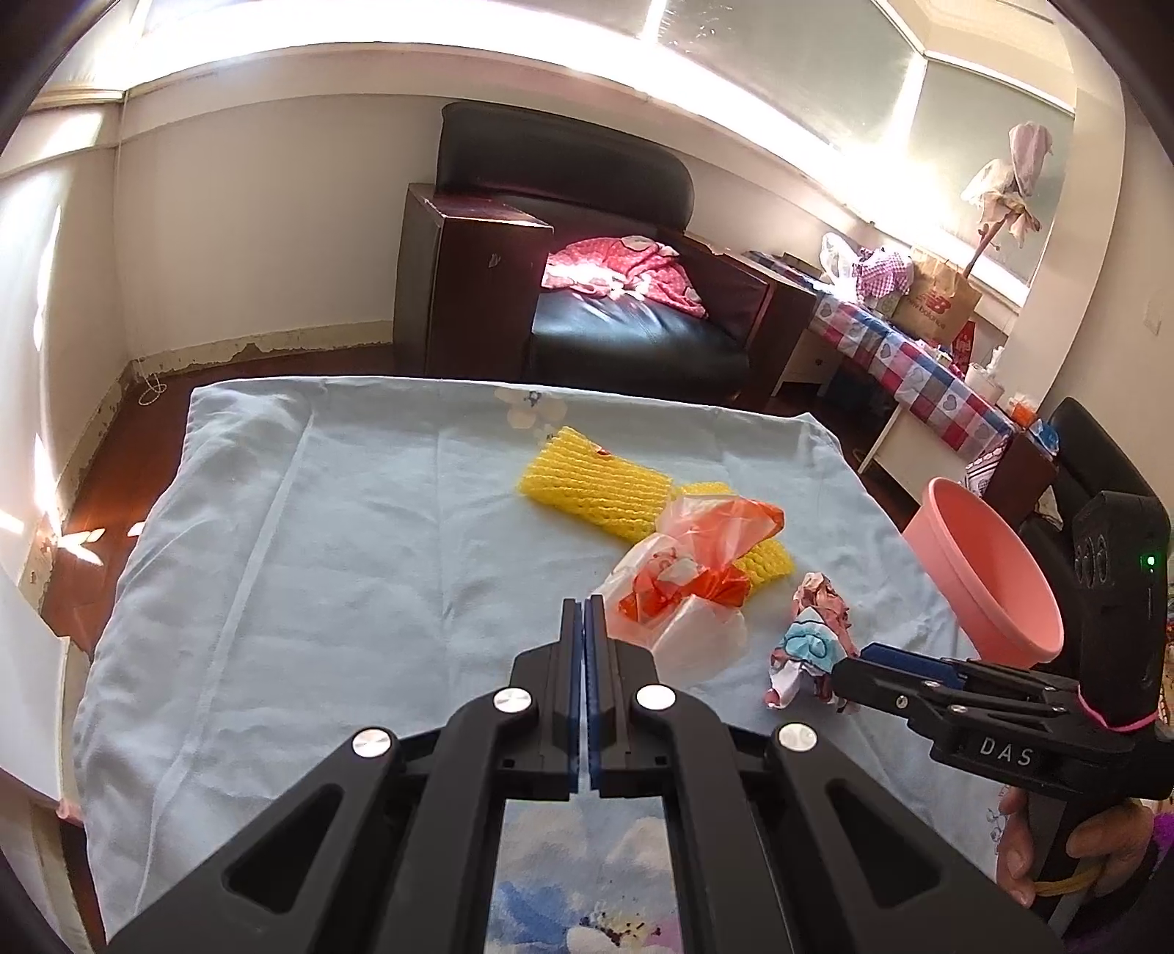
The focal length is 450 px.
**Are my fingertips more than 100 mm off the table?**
no

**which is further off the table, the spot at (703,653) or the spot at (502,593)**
the spot at (703,653)

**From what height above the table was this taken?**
176 mm

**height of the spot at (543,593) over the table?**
0 mm

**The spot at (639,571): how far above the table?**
65 mm

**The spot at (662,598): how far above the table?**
63 mm

